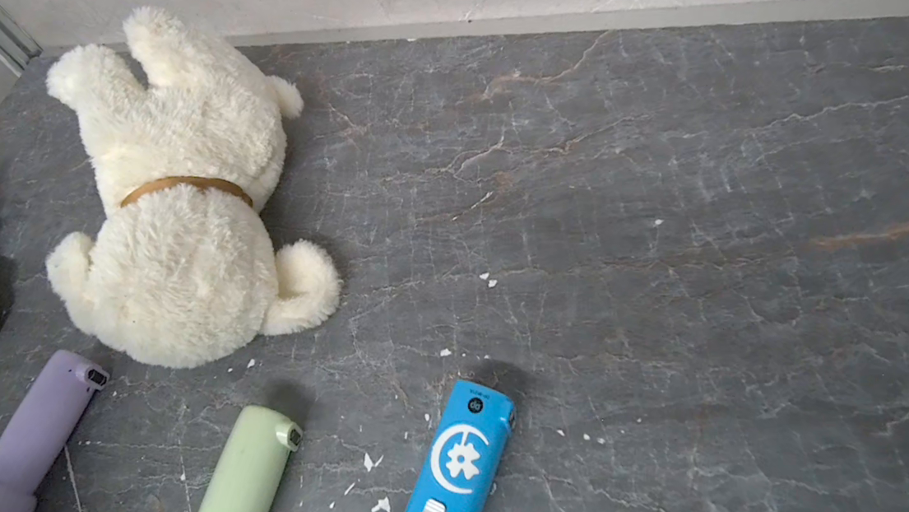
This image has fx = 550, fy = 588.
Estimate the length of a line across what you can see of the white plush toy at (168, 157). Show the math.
Actual size ≈ 23.7 cm
Opposite edges: (137, 9), (211, 359)
Apparent size = √((211 − 137)² + (359 − 9)²) = 358 px
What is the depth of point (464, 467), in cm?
27.4
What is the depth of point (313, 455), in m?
0.34
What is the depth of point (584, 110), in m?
0.39
